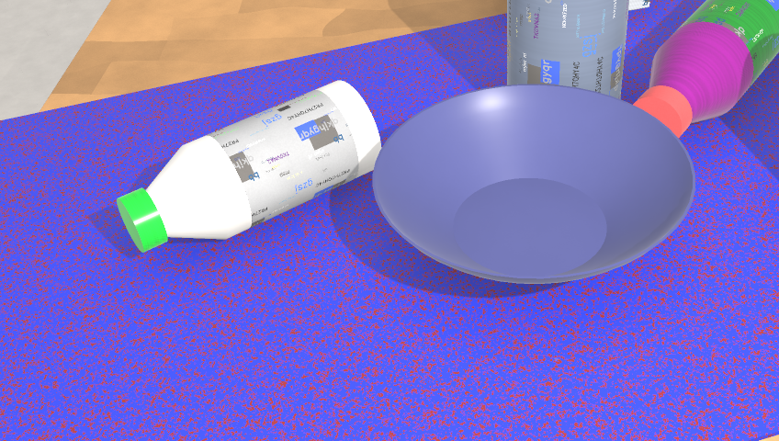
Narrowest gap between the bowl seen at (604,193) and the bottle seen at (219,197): 1.5 cm
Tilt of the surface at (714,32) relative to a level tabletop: 9°
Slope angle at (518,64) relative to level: 90°
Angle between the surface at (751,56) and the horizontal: 64°
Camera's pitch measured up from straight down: 50°
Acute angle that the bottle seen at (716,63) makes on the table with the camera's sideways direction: 52°
